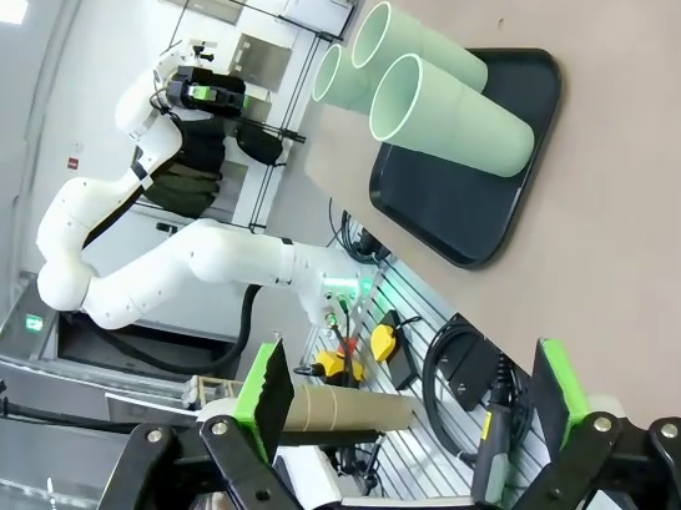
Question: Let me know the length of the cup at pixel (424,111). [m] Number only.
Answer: 0.170

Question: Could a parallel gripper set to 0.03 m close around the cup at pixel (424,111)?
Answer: no

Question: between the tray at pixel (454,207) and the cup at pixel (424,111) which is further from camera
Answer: tray

